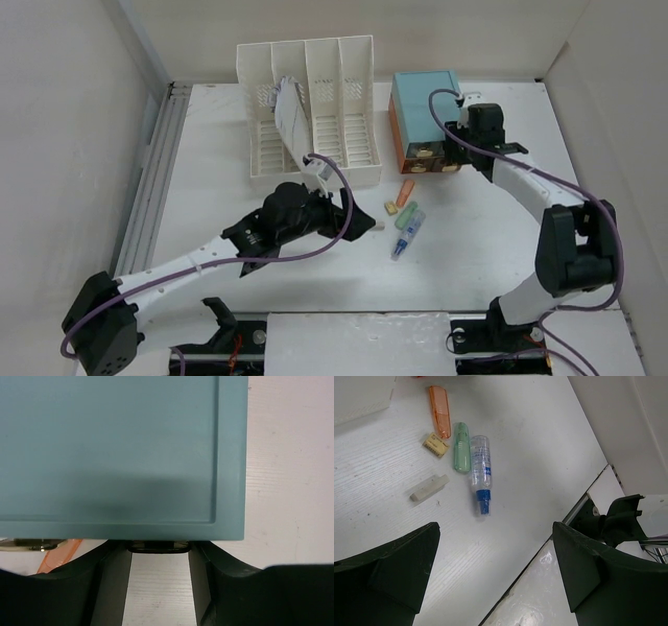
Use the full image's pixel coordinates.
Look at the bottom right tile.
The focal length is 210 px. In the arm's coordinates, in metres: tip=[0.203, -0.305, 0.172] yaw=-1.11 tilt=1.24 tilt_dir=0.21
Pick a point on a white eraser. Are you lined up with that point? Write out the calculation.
White eraser: pixel (429, 488)
Going straight down, the gripper lands at: (426, 542)
Error right in the picture ≈ -0.009 m
Error up in the picture ≈ 0.072 m
Picture right, in the arm's axes = (cos(yaw), sin(yaw)) = (cos(-1.11), sin(-1.11)) = (0.445, -0.896)
Picture up, in the arm's axes = (-sin(yaw), cos(yaw)) = (0.896, 0.445)
Move = error right × picture right + error up × picture up = -0.009 × (0.445, -0.896) + 0.072 × (0.896, 0.445) = (0.061, 0.040) m
New position = tip + move = (0.203, -0.305) + (0.061, 0.040) = (0.264, -0.265) m
Distance to move = √(0.061² + 0.040²) = 0.073 m
Lined up (within 0.02 m)? 0.073 ≥ 0.02, so no
